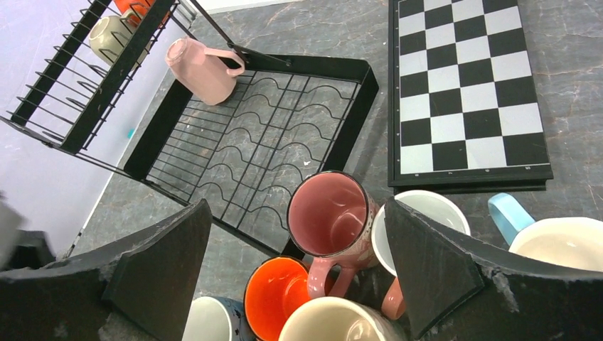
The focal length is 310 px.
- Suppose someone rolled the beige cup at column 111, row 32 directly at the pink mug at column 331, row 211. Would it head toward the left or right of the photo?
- Right
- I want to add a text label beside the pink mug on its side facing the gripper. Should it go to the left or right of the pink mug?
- Left
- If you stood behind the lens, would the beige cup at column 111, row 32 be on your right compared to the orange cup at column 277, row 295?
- No
